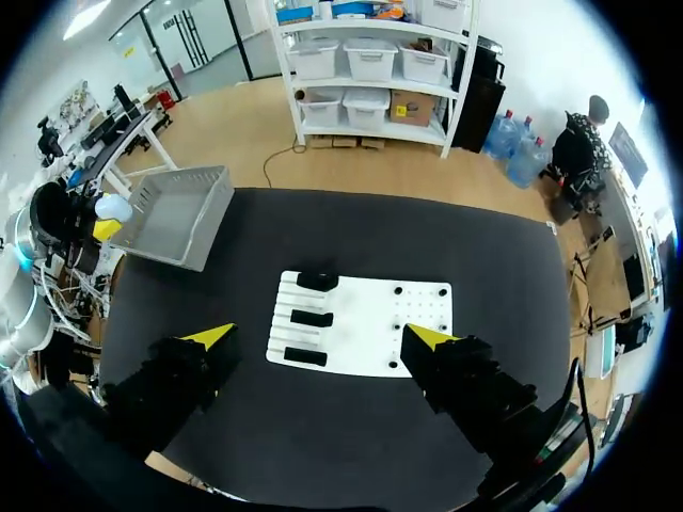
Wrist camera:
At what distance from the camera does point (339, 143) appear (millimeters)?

I'd estimate 1600 millimeters.

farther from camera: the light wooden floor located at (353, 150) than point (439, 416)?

Yes

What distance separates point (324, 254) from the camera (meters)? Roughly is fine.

Estimated at 0.41 meters.

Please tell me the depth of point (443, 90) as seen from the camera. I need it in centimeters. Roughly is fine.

That's 101 centimeters.

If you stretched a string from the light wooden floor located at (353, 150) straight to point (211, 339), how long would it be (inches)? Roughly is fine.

The distance is about 68 inches.

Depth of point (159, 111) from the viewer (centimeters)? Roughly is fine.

Around 240 centimeters.

